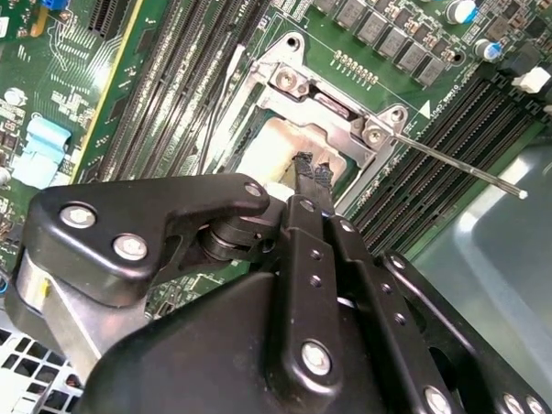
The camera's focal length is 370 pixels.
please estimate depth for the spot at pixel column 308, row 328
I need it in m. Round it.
About 0.07 m.

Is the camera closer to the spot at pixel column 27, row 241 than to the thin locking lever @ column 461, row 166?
yes

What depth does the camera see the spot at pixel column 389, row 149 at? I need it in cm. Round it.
The spot at pixel column 389, row 149 sits about 17 cm away.

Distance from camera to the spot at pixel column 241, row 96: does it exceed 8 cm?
yes

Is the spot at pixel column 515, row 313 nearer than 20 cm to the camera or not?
yes

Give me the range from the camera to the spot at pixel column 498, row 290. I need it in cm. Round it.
About 15 cm from the camera.

